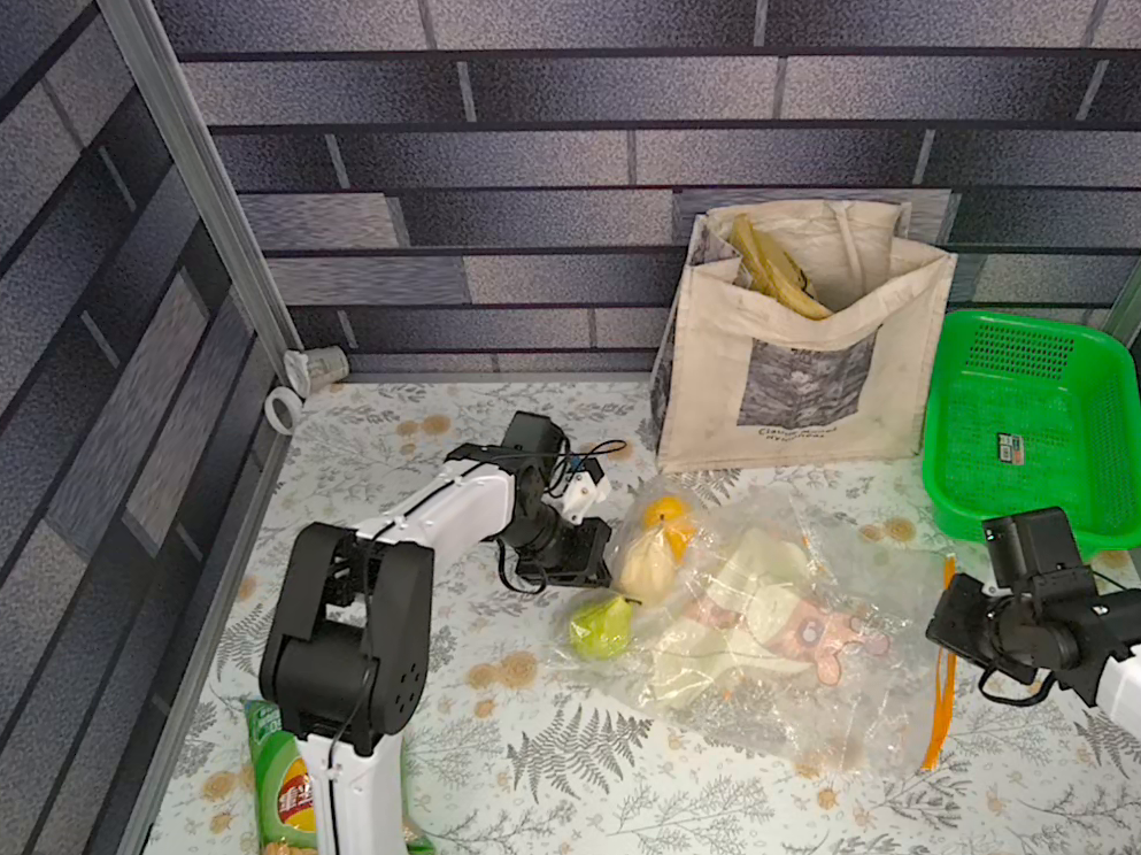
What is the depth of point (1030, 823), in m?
0.841
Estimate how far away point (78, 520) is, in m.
0.798
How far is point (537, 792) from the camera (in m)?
0.863
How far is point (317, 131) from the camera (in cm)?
97.4
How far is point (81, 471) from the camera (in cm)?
80.3
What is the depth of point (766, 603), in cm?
89.3
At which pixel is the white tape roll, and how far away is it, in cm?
(306, 370), 117.2 cm
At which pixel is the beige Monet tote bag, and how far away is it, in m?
(740, 377), 0.995 m
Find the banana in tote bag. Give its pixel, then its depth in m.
(772, 269), 0.965 m
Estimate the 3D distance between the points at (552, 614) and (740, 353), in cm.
38.0
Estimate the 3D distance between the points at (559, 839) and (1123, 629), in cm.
55.8
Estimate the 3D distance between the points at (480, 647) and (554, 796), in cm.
19.3
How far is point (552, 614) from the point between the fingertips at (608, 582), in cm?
8.3
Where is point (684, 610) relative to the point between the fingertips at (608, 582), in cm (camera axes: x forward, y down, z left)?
-1.9, 3.0, -8.8
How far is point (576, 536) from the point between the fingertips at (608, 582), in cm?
10.7
